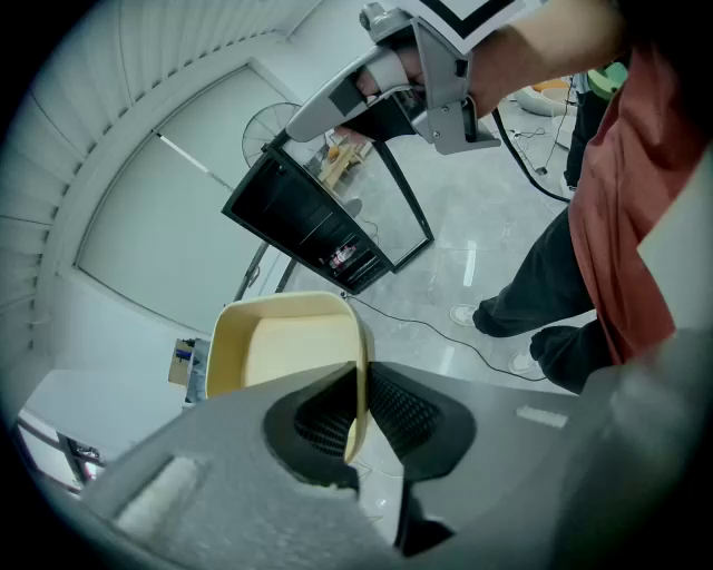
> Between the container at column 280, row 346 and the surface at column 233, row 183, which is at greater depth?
the surface at column 233, row 183
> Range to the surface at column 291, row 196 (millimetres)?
about 760 mm
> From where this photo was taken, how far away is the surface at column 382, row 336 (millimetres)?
about 1053 mm
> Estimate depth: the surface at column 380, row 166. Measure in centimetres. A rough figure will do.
about 70 cm
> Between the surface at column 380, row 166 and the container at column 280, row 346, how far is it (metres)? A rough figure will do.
about 0.84 m
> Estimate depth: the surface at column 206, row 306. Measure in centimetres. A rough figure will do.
about 162 cm
